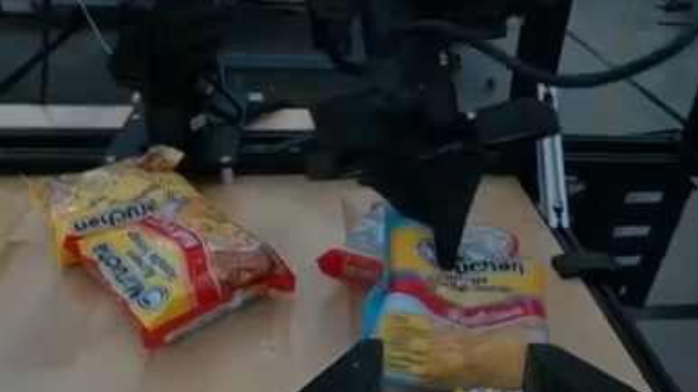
Depth-wise, along the approach, the red-edged packet near 355,268 lies in front of the fingers by 0.33 metres.
Seen from the wrist camera, the red-edged packet near 355,268 is offset from the fingertips by 0.05 metres to the left.
